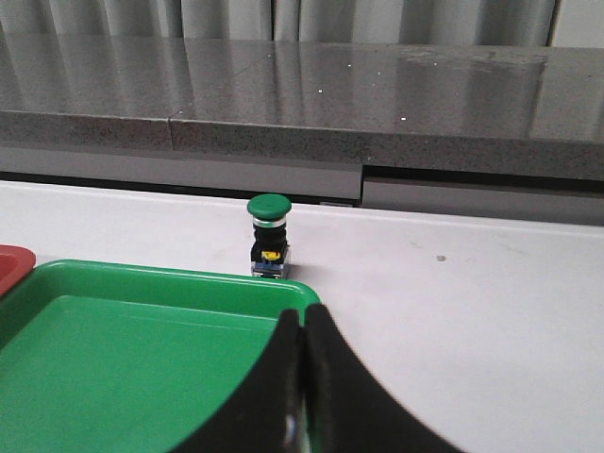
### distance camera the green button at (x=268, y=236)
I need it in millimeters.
It's about 398 mm away.

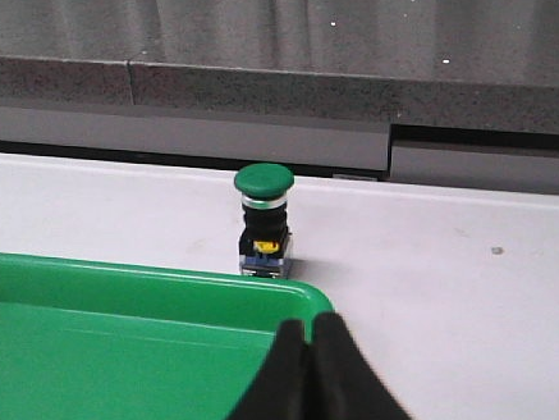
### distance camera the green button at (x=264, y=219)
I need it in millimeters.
It's about 398 mm away.

